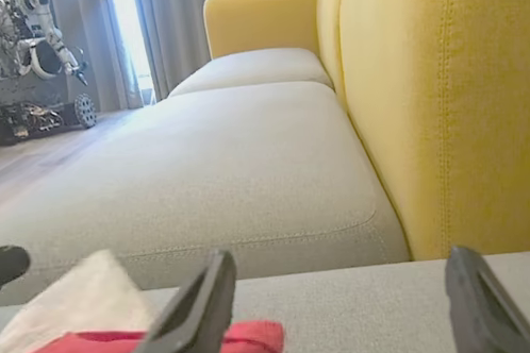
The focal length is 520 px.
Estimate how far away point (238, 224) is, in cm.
61.5
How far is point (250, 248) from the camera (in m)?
0.597
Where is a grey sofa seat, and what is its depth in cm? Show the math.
Location: (230, 169)
Edges: (25, 205), (373, 168)
Size in pixels = √((373 − 25)² + (205 − 168)²) = 350 px
True size ≈ 49.3 cm
Depth = focal length × true size / size in pixels = 520 × 49.3 / 350 = 73.2 cm
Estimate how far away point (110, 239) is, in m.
0.610
